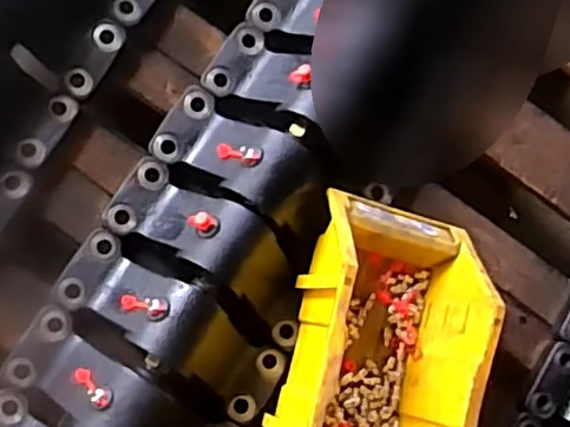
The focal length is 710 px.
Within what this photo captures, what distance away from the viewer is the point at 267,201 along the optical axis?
2.048 ft

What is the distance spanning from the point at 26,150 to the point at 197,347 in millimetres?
241

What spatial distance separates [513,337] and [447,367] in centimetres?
15.2

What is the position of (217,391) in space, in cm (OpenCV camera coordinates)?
(-6.2, 16.1, 62.3)

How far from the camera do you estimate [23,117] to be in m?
0.642

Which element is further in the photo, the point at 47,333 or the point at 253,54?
the point at 253,54

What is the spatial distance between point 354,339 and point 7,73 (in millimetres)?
406

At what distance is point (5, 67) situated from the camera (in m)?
0.628

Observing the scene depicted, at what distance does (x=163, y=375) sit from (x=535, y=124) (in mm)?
482

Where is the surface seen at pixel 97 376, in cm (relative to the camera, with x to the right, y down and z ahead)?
(-16.0, 13.8, 57.3)

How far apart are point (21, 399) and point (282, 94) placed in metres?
0.361

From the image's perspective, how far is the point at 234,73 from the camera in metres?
0.706

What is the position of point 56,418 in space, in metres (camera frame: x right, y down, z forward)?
(-0.195, 0.174, 0.569)

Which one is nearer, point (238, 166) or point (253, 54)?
point (238, 166)

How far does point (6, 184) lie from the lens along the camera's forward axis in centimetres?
62.6

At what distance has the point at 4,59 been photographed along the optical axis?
2.053 ft

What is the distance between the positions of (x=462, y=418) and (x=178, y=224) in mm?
298

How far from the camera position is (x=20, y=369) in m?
0.598

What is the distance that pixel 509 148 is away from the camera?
2.576 feet

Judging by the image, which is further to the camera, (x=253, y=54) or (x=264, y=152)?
(x=253, y=54)

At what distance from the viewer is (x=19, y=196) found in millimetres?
629
